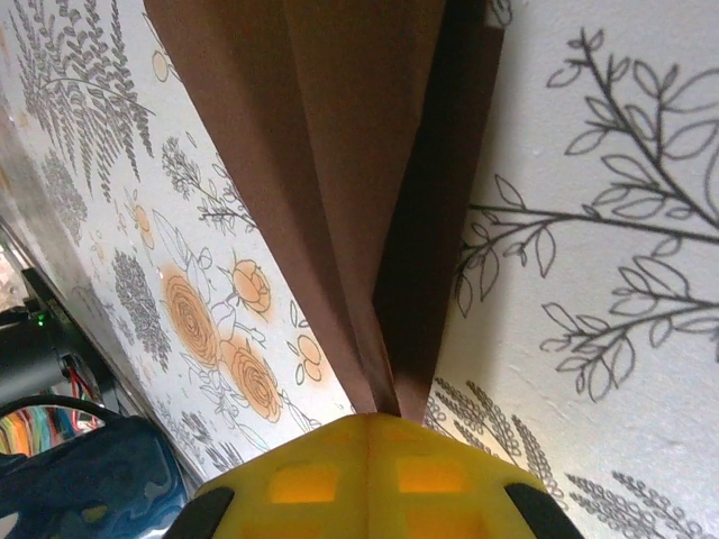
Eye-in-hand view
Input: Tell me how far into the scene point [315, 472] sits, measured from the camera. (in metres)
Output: Around 0.070 metres.
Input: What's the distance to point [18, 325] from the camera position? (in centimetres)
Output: Close to 36.5 centimetres.
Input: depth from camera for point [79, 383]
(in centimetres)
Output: Around 36.7 centimetres.
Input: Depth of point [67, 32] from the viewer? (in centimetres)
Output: I'd estimate 15.8 centimetres.
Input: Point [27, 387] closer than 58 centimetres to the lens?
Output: yes
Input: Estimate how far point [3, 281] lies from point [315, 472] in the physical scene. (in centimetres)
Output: Looks like 73.2 centimetres.
